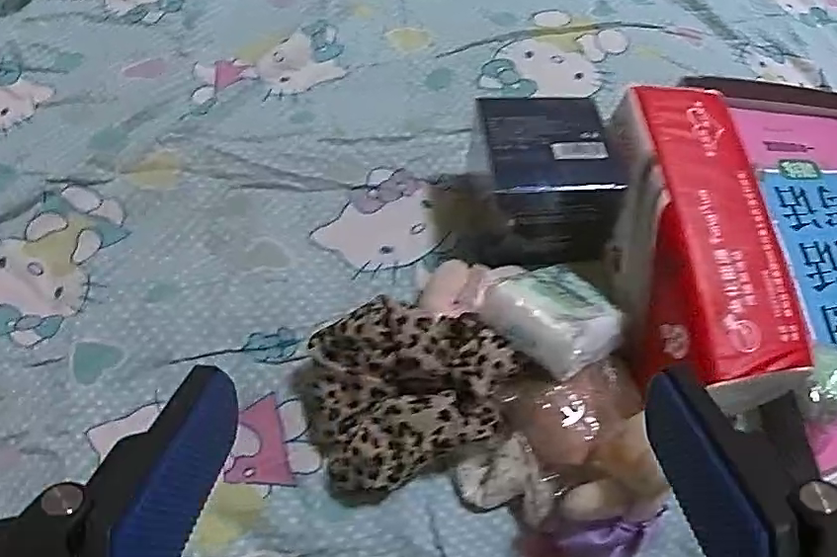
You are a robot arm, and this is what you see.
1. In the robot's view, is the leopard-print scrunchie wider than 0.05 metres? Write 1 for yes and 0 for no.
1
2. Moving the leopard-print scrunchie horizontally to reach the white tissue pack: right or left?
right
3. left or right: which way should the dark blue box @ column 546, row 163 move to be centred horizontally in the shot?
left
